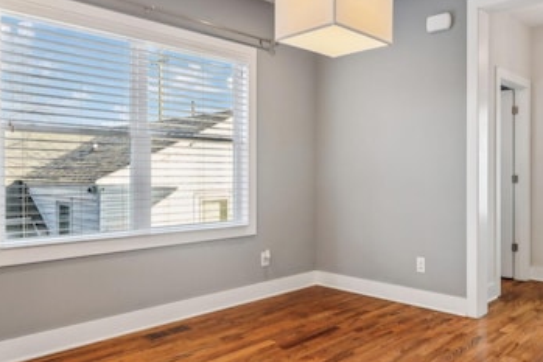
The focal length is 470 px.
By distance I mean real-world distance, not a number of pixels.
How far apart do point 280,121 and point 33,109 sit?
2039 millimetres

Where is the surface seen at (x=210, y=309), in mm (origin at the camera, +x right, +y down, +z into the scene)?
(-470, 1073, 4121)

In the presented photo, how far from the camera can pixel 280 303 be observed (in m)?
4.27

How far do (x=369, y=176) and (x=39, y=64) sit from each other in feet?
8.80

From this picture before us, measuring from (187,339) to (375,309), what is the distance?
1.51m

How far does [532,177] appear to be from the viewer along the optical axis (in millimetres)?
4785

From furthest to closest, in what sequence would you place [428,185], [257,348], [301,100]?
[301,100] > [428,185] > [257,348]

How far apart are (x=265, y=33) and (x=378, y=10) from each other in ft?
7.42

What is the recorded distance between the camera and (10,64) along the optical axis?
10.6 feet

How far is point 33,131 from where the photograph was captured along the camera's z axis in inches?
131

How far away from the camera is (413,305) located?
399 cm

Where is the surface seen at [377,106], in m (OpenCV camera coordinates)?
(1.00, -0.70, 4.29)

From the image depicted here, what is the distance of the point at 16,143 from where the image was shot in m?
3.26

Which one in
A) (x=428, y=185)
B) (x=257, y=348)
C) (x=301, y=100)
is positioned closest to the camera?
(x=257, y=348)

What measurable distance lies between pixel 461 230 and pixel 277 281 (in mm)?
1820

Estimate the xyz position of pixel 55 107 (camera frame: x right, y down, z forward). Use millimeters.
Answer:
(-1362, -481, 3389)

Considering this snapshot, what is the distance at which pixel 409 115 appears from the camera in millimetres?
4028

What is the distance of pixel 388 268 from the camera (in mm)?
4242

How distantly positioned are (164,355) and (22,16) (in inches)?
90.4

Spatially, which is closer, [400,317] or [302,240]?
[400,317]

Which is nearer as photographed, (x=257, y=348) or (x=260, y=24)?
(x=257, y=348)

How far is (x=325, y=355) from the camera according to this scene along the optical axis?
10.00 ft

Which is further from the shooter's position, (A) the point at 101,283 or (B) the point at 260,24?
(B) the point at 260,24
